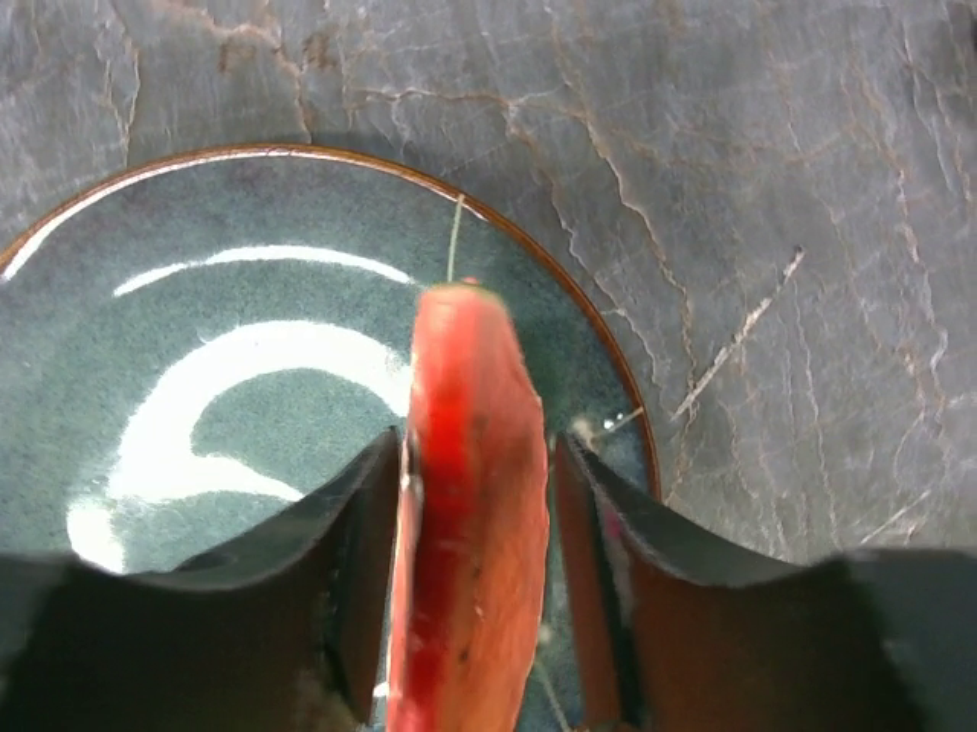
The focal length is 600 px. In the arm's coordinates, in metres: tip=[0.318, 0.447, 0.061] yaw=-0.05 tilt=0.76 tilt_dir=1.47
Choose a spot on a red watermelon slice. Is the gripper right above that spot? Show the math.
Red watermelon slice: at (466, 505)
Going straight down, the gripper lands at: (478, 450)
Gap right in the picture ≈ -0.004 m
Gap up in the picture ≈ -0.007 m
Picture right, in the arm's axes = (cos(yaw), sin(yaw)) = (cos(-0.05), sin(-0.05)) = (0.999, -0.050)
Picture up, in the arm's axes = (-sin(yaw), cos(yaw)) = (0.050, 0.999)
Move = gap right * picture right + gap up * picture up = -0.004 * (0.999, -0.050) + (-0.007) * (0.050, 0.999) = (-0.004, -0.007) m
Target = tip + move = (0.318, 0.447) + (-0.004, -0.007) = (0.314, 0.440) m
Distance to move = sqrt((-0.004)^2 + (-0.007)^2) = 0.008 m
Lined up (within 0.02 m)? 0.008 < 0.02, so yes
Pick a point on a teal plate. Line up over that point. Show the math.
Teal plate: at (231, 368)
Going straight down, the gripper lands at: (478, 450)
Gap right in the picture ≈ -0.073 m
Gap up in the picture ≈ 0.017 m
Picture right, in the arm's axes = (cos(yaw), sin(yaw)) = (cos(-0.05), sin(-0.05)) = (0.999, -0.050)
Picture up, in the arm's axes = (-sin(yaw), cos(yaw)) = (0.050, 0.999)
Move = gap right * picture right + gap up * picture up = -0.073 * (0.999, -0.050) + 0.017 * (0.050, 0.999) = (-0.072, 0.021) m
Target = tip + move = (0.318, 0.447) + (-0.072, 0.021) = (0.246, 0.468) m
Distance to move = sqrt((-0.072)^2 + 0.021^2) = 0.075 m
Already lined up (within 0.02 m)? 0.075 >= 0.02, so no
